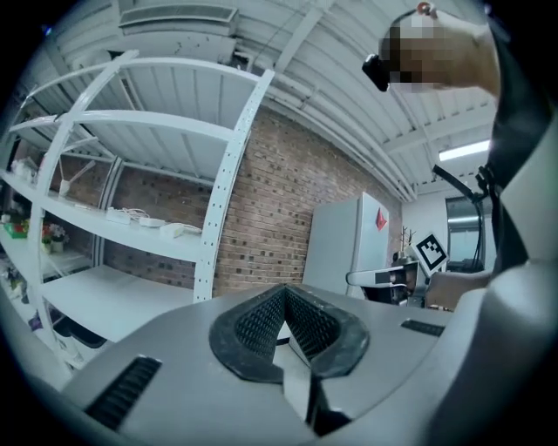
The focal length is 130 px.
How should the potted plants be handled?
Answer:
Gently, keeping them upright
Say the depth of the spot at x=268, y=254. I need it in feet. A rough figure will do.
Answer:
Approx. 4 feet.
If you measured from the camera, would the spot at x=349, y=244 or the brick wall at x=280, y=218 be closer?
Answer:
The spot at x=349, y=244.
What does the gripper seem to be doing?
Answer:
Idle, holding nothing visible
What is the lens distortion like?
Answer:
Strong fisheye with dark corners
